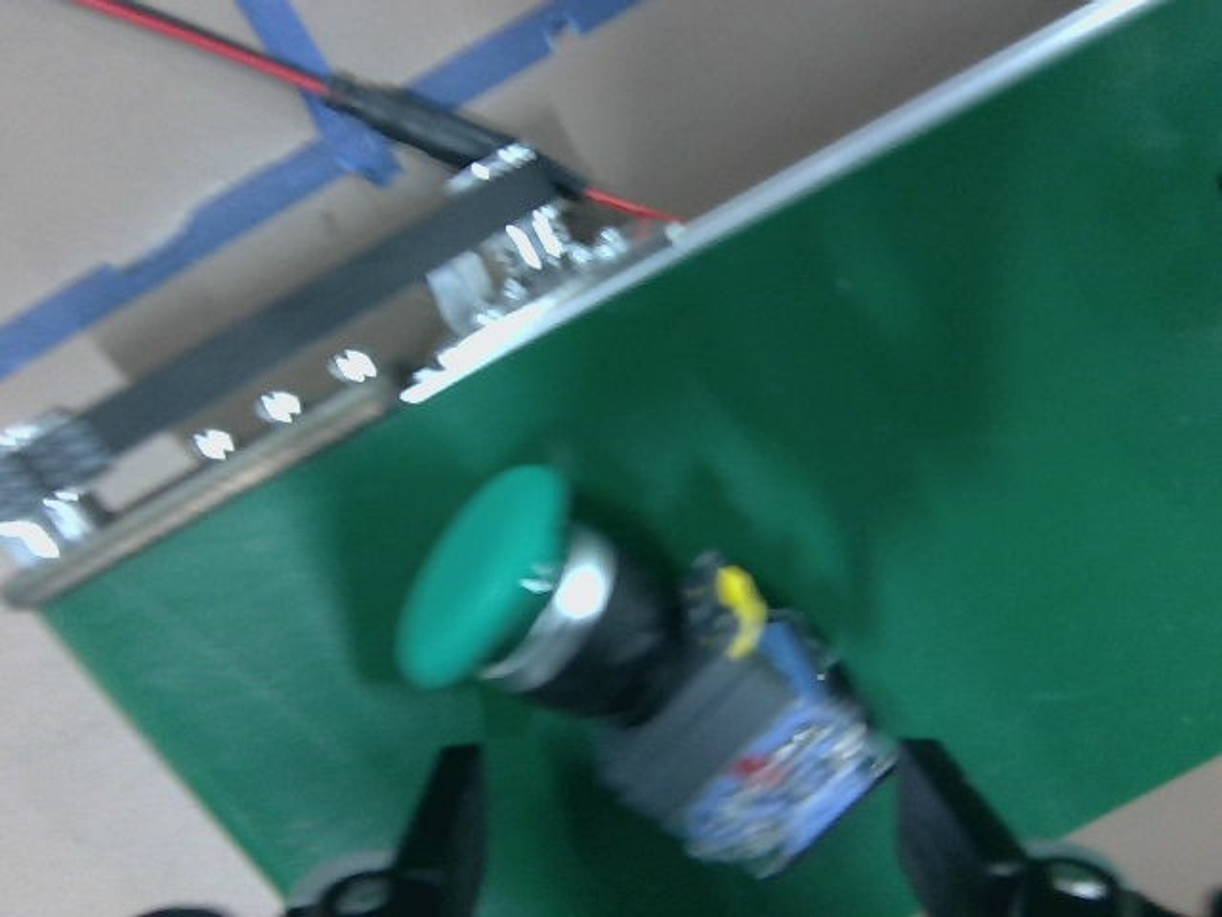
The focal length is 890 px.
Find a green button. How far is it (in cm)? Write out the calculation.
Location: (482, 587)
Edge pixels: (415, 683), (559, 474)
Size in pixels = √((559 - 415)² + (683 - 474)²) = 254 px
Actual size ≈ 4.3 cm
Distance = focal length · actual size / size in pixels = 890 · 4.3 / 254 = 15.1 cm
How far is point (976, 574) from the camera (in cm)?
17.0
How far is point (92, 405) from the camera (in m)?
0.150
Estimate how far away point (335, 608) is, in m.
0.156
